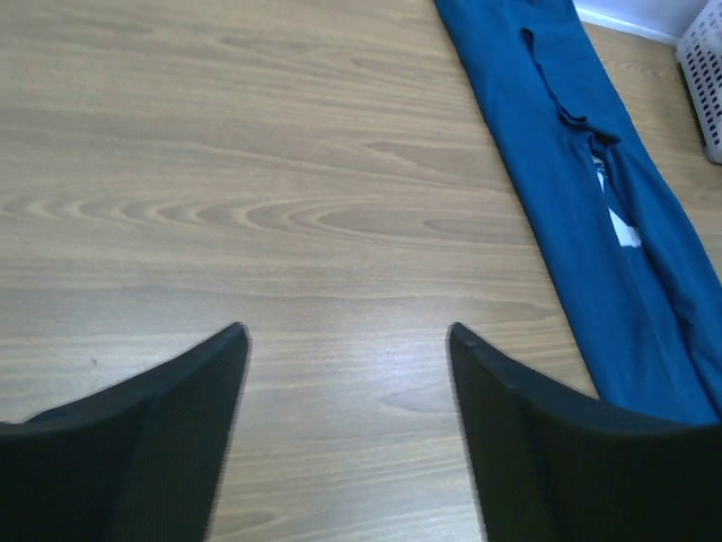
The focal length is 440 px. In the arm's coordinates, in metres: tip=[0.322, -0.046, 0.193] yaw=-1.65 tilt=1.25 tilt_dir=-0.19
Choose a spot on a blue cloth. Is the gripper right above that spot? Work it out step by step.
Blue cloth: at (633, 273)
Spot straight below the gripper: (273, 387)
Offset right in the picture ≈ 0.346 m
Offset up in the picture ≈ 0.122 m
Picture right, in the arm's axes = (cos(yaw), sin(yaw)) = (cos(-1.65), sin(-1.65)) = (-0.079, -0.997)
Picture up, in the arm's axes = (-sin(yaw), cos(yaw)) = (0.997, -0.079)
Move = offset right × picture right + offset up × picture up = 0.346 × (-0.079, -0.997) + 0.122 × (0.997, -0.079) = (0.094, -0.355) m
New position = tip + move = (0.322, -0.046) + (0.094, -0.355) = (0.416, -0.401) m
Distance to move = √(0.094² + (-0.355)²) = 0.367 m
Lined up (within 0.02 m)? 0.367 ≥ 0.02, so no
